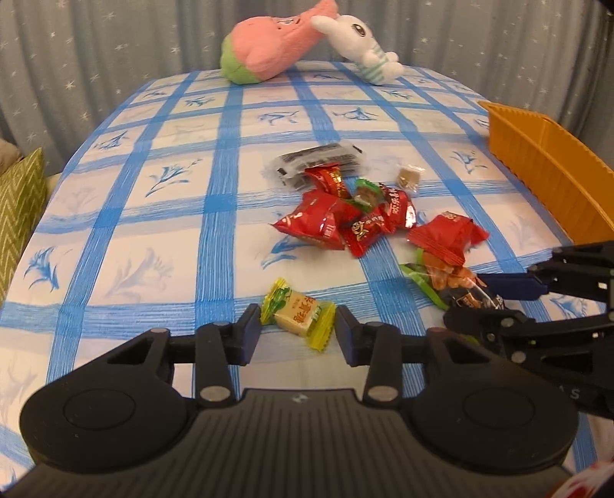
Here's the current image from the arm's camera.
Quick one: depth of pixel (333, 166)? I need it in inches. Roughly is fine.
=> About 9 inches.
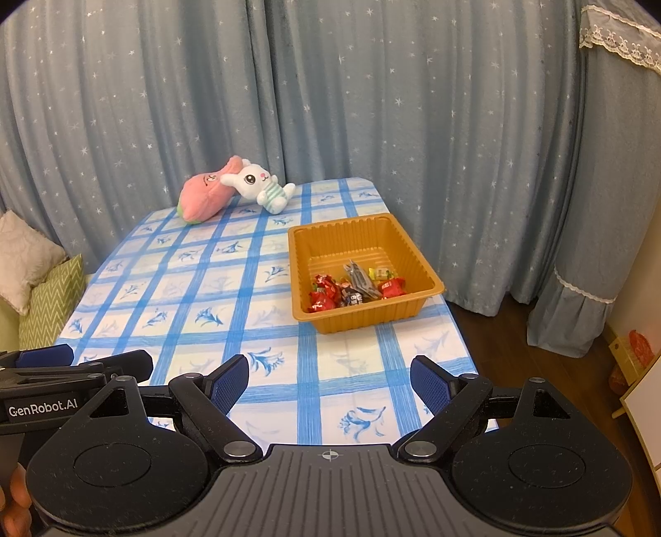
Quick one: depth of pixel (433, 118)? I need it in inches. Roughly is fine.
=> About 36 inches.
